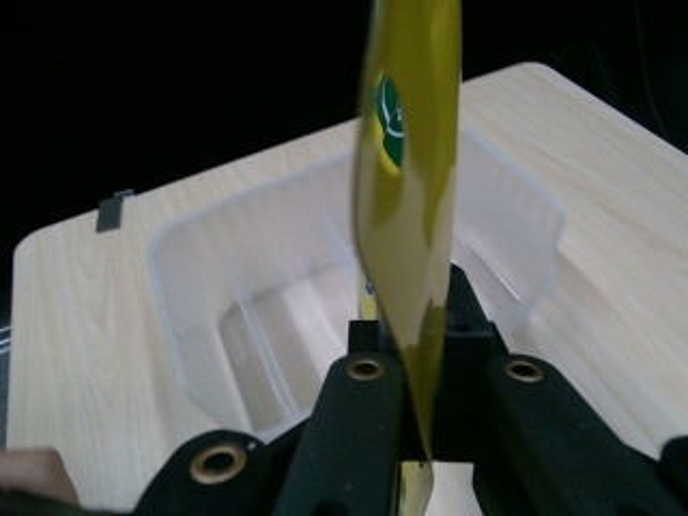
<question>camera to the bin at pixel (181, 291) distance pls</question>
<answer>about 31.4 cm</answer>
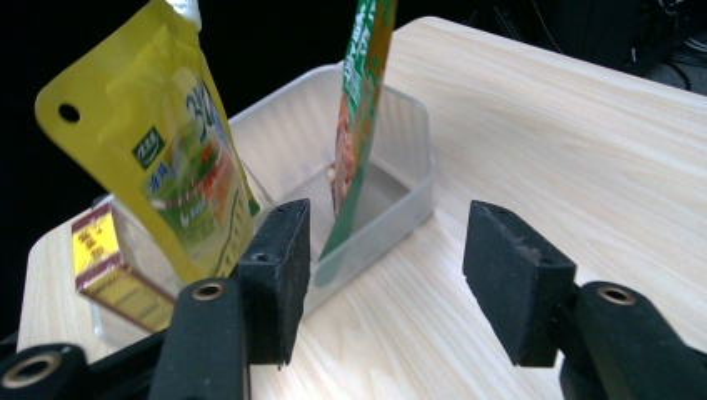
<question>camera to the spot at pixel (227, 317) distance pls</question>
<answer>about 6.0 cm</answer>
